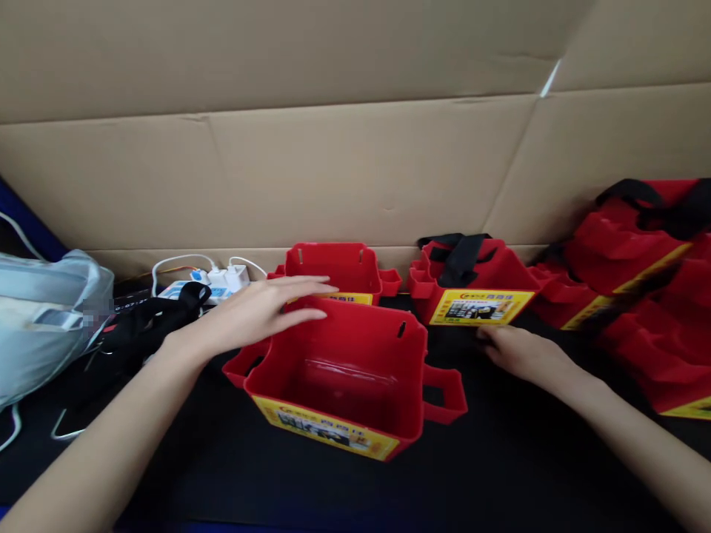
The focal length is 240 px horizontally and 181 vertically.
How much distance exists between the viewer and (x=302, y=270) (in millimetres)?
419

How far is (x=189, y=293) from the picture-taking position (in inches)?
15.78

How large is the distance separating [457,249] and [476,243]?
3.4 cm

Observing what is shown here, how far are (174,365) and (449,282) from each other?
1.226 ft

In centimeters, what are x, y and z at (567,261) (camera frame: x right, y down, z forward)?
(33.1, -1.2, 41.8)

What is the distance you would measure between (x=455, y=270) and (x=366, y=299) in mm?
168

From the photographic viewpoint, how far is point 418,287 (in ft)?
1.249

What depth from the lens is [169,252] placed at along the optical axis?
0.426 meters

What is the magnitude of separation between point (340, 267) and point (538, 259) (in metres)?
0.349

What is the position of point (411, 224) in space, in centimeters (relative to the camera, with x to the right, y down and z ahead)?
(9.3, -9.5, 41.5)

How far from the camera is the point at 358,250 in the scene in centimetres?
40.7

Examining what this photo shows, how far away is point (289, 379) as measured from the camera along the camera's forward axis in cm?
31.8

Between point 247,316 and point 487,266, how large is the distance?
43.1 centimetres

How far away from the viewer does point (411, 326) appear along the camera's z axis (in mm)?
252

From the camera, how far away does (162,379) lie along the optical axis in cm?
16.6

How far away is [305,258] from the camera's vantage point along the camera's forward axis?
1.341ft

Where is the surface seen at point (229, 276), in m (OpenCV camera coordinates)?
(-0.239, 0.025, 0.425)
